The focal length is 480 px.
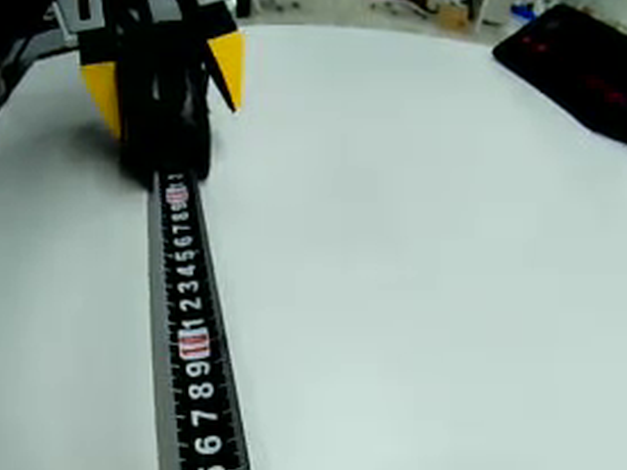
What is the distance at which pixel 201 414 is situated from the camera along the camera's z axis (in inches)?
5.63

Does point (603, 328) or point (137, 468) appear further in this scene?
point (603, 328)

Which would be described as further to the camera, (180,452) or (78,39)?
(78,39)

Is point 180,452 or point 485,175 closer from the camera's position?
point 180,452

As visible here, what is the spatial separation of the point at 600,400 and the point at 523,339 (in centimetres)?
4.4

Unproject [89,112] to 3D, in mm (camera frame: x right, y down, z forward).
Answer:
(-169, -107, 348)

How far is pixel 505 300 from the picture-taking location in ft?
0.67

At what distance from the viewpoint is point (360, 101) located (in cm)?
36.0

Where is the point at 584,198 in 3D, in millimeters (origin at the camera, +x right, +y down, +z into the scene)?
(186, -38, 297)

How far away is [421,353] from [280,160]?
0.478 ft

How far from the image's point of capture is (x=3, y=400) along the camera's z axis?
5.50 inches

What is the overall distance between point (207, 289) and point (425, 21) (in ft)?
13.35

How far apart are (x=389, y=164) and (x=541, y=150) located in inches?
5.74

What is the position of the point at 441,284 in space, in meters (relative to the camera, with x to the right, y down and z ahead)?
(0.057, 0.020, 0.208)

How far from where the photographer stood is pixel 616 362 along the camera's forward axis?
187 mm

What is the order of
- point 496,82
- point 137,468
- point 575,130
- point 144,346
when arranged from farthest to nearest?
point 496,82 > point 575,130 > point 144,346 > point 137,468

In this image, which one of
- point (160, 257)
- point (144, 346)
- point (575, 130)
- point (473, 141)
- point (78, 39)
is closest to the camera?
point (144, 346)

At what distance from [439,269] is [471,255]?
23mm

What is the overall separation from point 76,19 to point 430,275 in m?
0.24

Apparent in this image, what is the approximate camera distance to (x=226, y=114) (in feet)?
1.07

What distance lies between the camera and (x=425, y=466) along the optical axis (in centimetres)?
14.0

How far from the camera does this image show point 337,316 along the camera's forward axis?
18.6cm

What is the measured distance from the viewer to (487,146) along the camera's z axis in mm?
326
